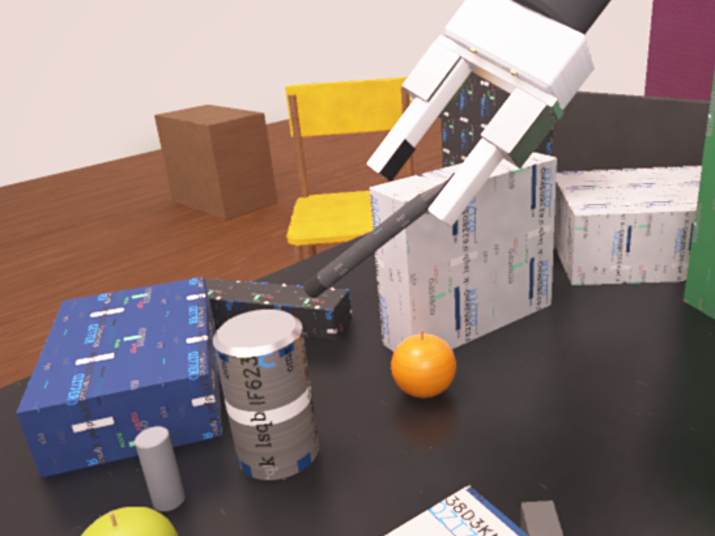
Seen from the camera, the box near (469, 256) lies at a depth of 634 millimeters.
Seen from the camera, the cylinder near (160, 468) lies at a depth of 480 millimeters.
Seen from the camera, the point at (288, 390) lies at a depth of 482 millimeters.
